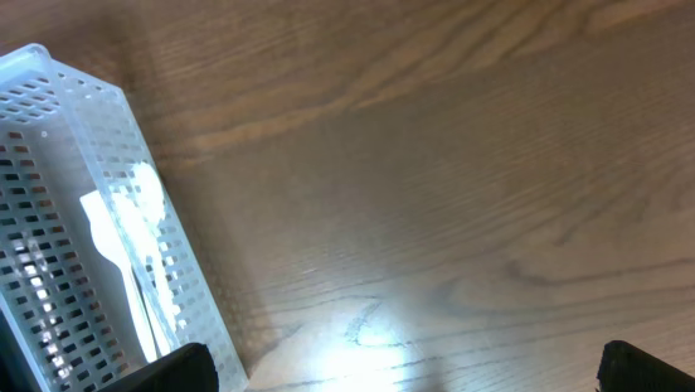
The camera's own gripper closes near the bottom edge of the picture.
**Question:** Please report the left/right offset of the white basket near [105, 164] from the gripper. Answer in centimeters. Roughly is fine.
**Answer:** About 23cm to the left, I think.

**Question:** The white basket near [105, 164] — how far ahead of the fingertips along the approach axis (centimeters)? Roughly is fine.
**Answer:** The white basket near [105, 164] is 23cm ahead.

